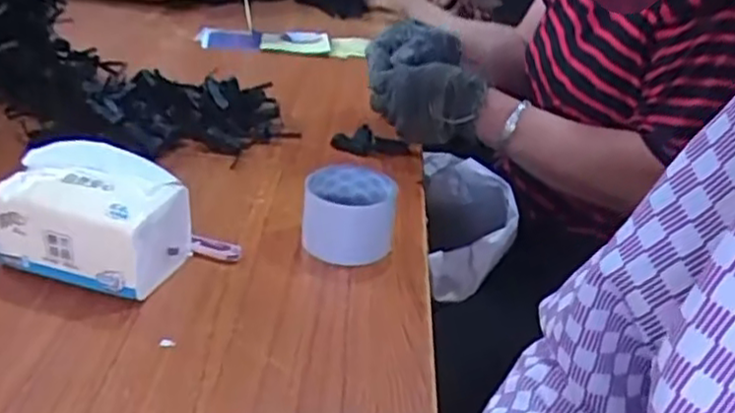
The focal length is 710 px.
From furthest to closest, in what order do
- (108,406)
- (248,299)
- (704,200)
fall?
(248,299)
(108,406)
(704,200)

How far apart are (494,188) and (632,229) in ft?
2.114

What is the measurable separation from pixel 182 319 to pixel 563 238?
0.499m

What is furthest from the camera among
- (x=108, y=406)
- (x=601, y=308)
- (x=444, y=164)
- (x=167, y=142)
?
(x=444, y=164)

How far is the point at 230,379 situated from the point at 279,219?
0.228m

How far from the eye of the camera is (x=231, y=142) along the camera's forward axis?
0.808 metres

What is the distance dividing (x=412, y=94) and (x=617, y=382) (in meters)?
0.521

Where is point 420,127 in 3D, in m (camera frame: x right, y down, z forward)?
(0.060, -0.090, 0.809)

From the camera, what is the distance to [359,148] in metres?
0.853

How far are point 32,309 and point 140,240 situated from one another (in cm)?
9.8

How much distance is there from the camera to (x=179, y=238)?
589mm

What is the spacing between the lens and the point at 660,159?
722 millimetres

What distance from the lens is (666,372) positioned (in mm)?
250

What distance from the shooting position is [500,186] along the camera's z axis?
93.2cm

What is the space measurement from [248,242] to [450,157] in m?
0.488

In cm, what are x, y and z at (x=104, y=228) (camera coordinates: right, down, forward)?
(-19.5, 1.6, 52.1)

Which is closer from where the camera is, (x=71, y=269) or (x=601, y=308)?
(x=601, y=308)

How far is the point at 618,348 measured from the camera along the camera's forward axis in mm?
332

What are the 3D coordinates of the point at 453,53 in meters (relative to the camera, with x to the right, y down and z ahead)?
(0.109, -0.193, 0.899)

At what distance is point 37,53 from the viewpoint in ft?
2.961

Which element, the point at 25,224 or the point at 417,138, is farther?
the point at 417,138

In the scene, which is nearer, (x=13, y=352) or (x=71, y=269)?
(x=13, y=352)

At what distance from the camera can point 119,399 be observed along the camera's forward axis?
0.464 metres
